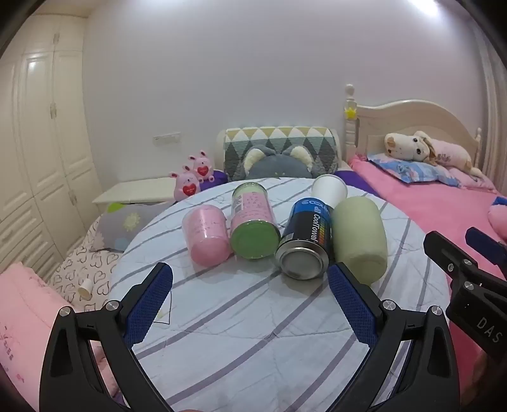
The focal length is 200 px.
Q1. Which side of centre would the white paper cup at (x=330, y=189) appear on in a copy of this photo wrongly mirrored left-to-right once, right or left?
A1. Left.

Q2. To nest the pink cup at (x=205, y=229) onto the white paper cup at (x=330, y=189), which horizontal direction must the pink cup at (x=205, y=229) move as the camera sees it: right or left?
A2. Right.

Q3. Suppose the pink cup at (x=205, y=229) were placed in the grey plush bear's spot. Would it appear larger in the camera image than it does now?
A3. No.

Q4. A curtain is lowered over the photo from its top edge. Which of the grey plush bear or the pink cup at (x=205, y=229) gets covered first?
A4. The grey plush bear.

